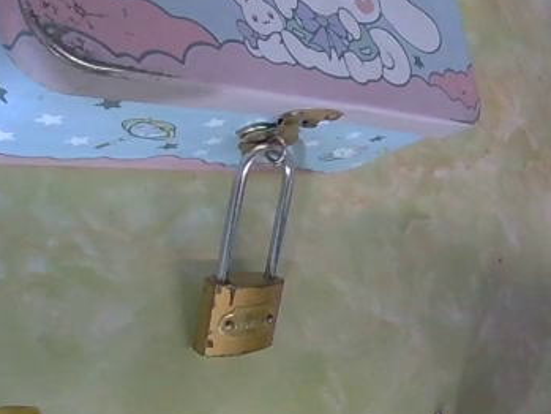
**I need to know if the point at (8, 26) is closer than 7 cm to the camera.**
no

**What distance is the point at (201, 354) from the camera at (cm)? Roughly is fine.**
21 cm

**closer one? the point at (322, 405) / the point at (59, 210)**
the point at (59, 210)

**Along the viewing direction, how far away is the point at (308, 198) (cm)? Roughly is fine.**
27 cm

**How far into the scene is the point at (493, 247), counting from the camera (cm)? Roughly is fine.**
36 cm

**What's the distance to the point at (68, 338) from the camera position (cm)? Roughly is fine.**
19 cm

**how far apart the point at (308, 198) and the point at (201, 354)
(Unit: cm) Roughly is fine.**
9 cm

